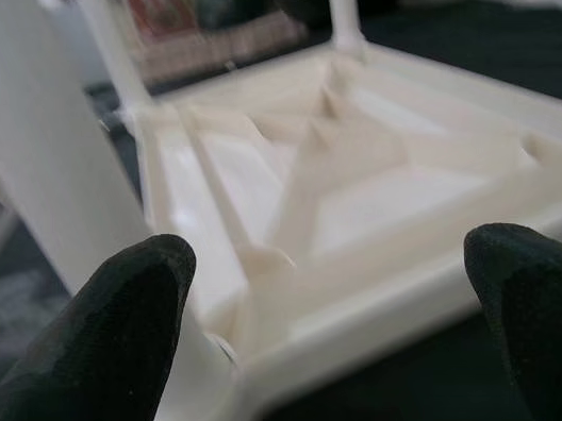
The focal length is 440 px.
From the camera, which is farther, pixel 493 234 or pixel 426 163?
pixel 426 163

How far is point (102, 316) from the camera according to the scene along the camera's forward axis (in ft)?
0.222

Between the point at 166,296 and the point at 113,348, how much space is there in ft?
0.057

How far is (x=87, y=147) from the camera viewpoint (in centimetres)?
13.5

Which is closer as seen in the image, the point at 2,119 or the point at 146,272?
the point at 146,272

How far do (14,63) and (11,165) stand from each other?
0.029 m

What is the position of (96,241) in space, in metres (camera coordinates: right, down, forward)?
(-0.059, 0.010, 0.142)

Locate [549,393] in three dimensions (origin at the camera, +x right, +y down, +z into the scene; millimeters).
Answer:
(45, 31, 72)

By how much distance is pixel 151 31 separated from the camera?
1.147 meters

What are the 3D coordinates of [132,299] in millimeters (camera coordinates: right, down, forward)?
(-24, 15, 74)

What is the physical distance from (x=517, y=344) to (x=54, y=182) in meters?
0.127

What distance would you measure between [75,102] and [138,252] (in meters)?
0.070

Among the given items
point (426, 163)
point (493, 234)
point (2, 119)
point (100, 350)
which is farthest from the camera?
point (426, 163)

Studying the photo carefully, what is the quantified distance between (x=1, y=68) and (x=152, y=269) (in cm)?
7.9

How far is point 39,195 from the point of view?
13.3 cm

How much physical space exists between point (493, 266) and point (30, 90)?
0.126m

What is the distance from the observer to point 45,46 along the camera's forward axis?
123 millimetres

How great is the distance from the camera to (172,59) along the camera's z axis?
1.161 metres

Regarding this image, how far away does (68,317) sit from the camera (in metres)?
0.067

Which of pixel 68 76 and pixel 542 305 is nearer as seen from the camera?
pixel 542 305

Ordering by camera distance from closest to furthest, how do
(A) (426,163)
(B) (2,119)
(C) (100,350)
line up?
(C) (100,350) → (B) (2,119) → (A) (426,163)

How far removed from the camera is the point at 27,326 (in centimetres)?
34.6

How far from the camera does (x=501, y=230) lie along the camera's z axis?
0.295 ft
